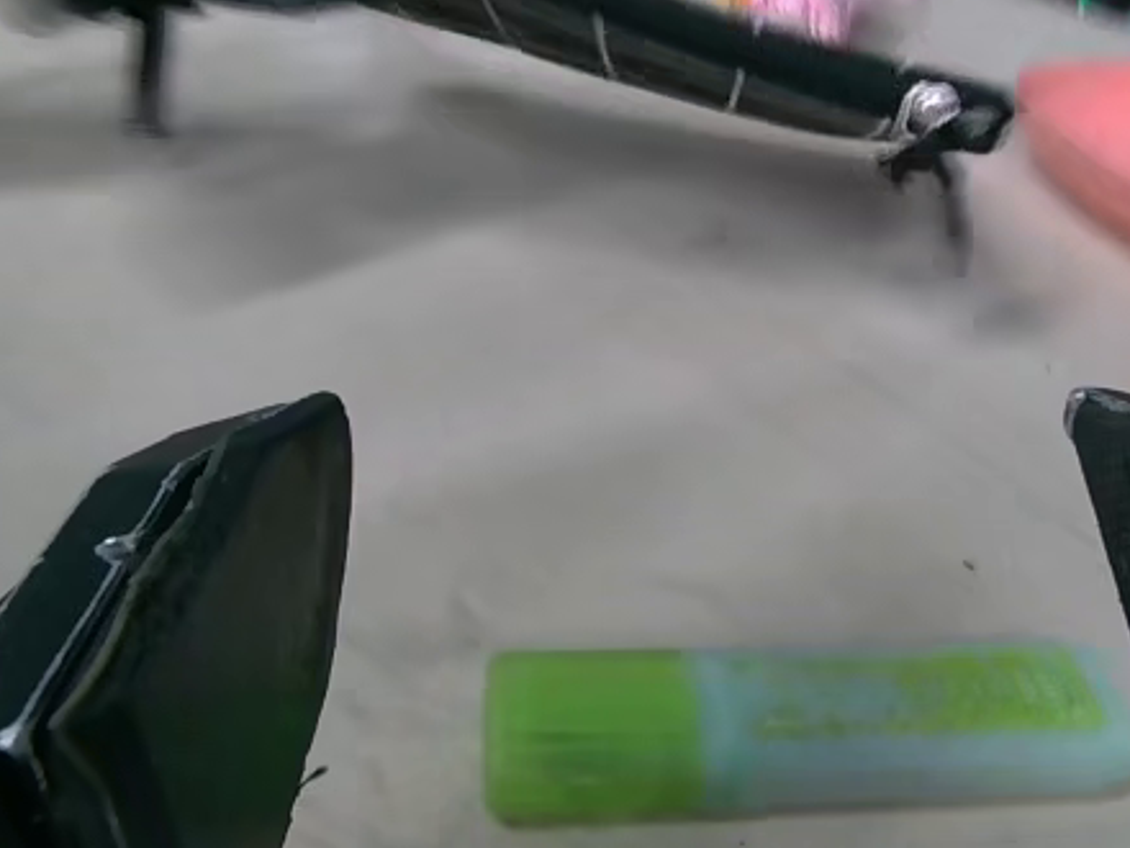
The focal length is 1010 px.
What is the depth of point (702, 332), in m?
0.277
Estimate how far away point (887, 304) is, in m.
0.296
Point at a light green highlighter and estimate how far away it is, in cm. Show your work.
Position in the image: (594, 736)
Edge pixels: (814, 652), (817, 807)
Apparent size = √((817 − 814)² + (807 − 652)²) = 155 px
True size ≈ 2.6 cm
Depth = focal length × true size / apparent size = 1010 × 2.6 / 155 = 16.9 cm
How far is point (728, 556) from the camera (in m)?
0.209
